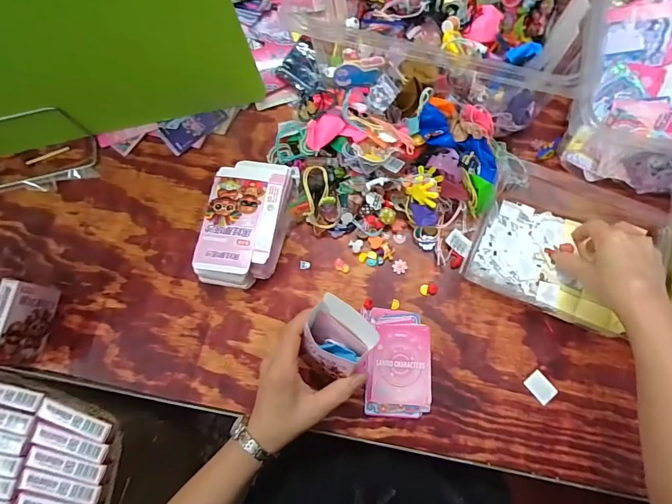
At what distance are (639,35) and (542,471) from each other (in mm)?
539

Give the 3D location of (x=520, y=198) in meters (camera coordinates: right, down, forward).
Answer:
(0.247, -0.071, 0.507)

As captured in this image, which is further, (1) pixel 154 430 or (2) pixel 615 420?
(1) pixel 154 430

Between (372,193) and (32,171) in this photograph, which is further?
(32,171)

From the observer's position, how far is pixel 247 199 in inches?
18.91

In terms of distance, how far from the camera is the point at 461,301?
47.6 centimetres

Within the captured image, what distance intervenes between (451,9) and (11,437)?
76.9 cm

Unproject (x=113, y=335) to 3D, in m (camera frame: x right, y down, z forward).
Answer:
(-0.278, 0.106, 0.511)

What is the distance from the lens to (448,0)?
20.29 inches

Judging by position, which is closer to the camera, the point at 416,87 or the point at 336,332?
the point at 336,332

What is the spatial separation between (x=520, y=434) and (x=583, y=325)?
146 mm

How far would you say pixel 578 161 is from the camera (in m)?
0.492

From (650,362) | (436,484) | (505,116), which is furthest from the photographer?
(505,116)

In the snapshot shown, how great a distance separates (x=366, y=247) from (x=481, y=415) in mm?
240

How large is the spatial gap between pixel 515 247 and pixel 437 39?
0.293 m

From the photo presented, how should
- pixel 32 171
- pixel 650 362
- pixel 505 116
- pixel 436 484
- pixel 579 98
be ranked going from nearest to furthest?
1. pixel 650 362
2. pixel 579 98
3. pixel 436 484
4. pixel 505 116
5. pixel 32 171

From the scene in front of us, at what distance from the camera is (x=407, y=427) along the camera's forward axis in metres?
0.442

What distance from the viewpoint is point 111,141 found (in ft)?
1.886

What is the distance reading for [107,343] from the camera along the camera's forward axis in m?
0.507

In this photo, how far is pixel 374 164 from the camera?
0.475m

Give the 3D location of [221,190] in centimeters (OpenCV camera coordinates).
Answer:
(-13.8, -7.5, 48.6)

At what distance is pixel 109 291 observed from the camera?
524 mm

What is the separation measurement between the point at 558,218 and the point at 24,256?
0.707m
